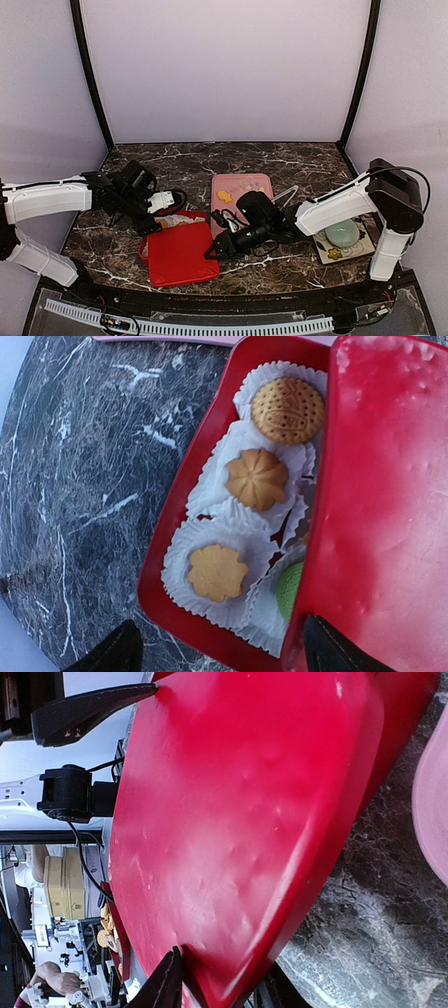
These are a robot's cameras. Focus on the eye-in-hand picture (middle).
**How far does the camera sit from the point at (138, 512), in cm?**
I'd say 20.2 cm.

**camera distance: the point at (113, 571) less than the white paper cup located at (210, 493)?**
no

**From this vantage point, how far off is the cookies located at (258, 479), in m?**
I'd say 0.150 m.

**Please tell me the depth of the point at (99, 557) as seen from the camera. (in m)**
Roughly 0.223 m.

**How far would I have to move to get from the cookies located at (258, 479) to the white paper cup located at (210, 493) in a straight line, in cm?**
roughly 3.3 cm

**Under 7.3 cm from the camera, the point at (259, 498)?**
no

